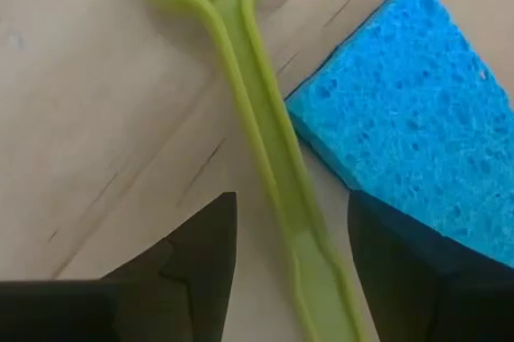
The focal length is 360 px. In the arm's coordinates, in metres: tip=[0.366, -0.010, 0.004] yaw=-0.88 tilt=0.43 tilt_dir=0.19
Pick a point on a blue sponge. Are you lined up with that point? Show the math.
Blue sponge: at (442, 153)
Going straight down, the gripper lands at: (295, 206)
Offset right in the picture ~ 0.051 m
Offset up in the picture ~ 0.016 m
Picture right, in the arm's axes = (cos(yaw), sin(yaw)) = (cos(-0.88), sin(-0.88)) = (0.637, -0.771)
Picture up, in the arm's axes = (-sin(yaw), cos(yaw)) = (0.771, 0.637)
Move = offset right * picture right + offset up * picture up = 0.051 * (0.637, -0.771) + 0.016 * (0.771, 0.637) = (0.045, -0.029) m
Goal = tip + move = (0.366, -0.010) + (0.045, -0.029) = (0.411, -0.039) m
Distance to move = sqrt(0.045**2 + (-0.029)**2) = 0.054 m
Lined up (within 0.02 m)? 0.054 >= 0.02, so no
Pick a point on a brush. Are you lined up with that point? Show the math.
Brush: at (275, 153)
Going straight down, the gripper lands at: (295, 206)
Offset right in the picture ~ -0.007 m
Offset up in the picture ~ 0.016 m
Picture right, in the arm's axes = (cos(yaw), sin(yaw)) = (cos(-0.88), sin(-0.88)) = (0.637, -0.771)
Picture up, in the arm's axes = (-sin(yaw), cos(yaw)) = (0.771, 0.637)
Move = offset right * picture right + offset up * picture up = -0.007 * (0.637, -0.771) + 0.016 * (0.771, 0.637) = (0.008, 0.016) m
Goal = tip + move = (0.366, -0.010) + (0.008, 0.016) = (0.374, 0.006) m
Distance to move = sqrt(0.008**2 + 0.016**2) = 0.018 m
Lined up (within 0.02 m)? 0.018 < 0.02, so yes
